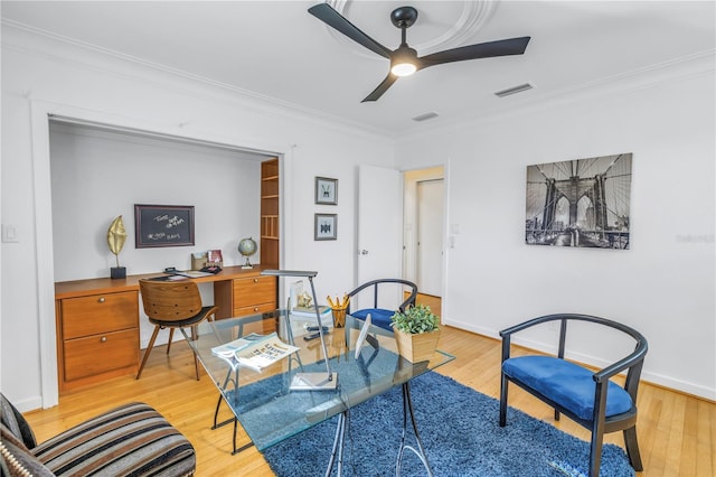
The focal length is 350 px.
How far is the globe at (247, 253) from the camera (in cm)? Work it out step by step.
Edge pixels: (245, 237), (252, 267)
True size ≈ 34.5 cm
Size in pixels = √((252 - 245)² + (267 - 237)²) = 31 px
Distance = focal length · true size / size in pixels = 350 · 34.5 / 31 = 389.5 cm
